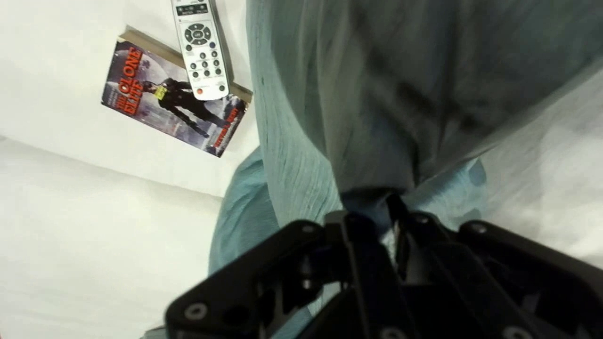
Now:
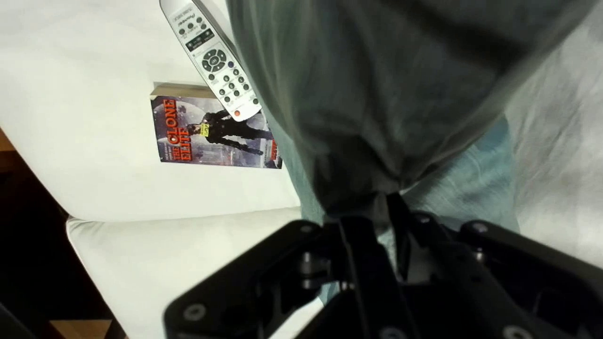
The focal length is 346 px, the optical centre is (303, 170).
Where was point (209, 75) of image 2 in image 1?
[187, 45]
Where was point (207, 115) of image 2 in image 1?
[169, 80]
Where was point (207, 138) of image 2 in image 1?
[159, 101]
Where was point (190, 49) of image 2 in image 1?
[179, 13]
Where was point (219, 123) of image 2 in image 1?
[178, 92]
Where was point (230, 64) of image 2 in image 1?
[211, 44]
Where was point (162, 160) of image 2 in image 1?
[103, 103]
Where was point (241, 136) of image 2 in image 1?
[194, 113]
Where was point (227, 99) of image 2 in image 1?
[195, 74]
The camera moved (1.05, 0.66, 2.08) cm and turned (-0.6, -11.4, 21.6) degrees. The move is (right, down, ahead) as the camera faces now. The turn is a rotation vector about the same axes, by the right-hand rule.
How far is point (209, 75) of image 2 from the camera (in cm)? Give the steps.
Match in image 1: (187, 45)
Lens distortion: small
Without the rotation = (187, 45) rotated by (0.6, 11.4, -21.6) degrees = (222, 85)
Disparity in x = 222 - 209 = 13 px
Pixels from centre = 222 - 303 = -81 px
Depth = (focal length * move right - pixels from centre * move ahead) / disparity = (346 * 1.05 - (-81) * 2.08) / 13 = (363.3 - (-168.48)) / 13 = 531.78 / 13 = 40.9 cm
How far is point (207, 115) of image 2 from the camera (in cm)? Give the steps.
Match in image 1: (169, 80)
Lens distortion: small
Without the rotation = (169, 80) rotated by (0.6, 11.4, -21.6) degrees = (219, 122)
Disparity in x = 219 - 207 = 12 px
Pixels from centre = 219 - 303 = -84 px
Depth = (focal length * move right - pixels from centre * move ahead) / disparity = (346 * 1.05 - (-84) * 2.08) / 12 = (363.3 - (-174.72)) / 12 = 538.02 / 12 = 44.8 cm
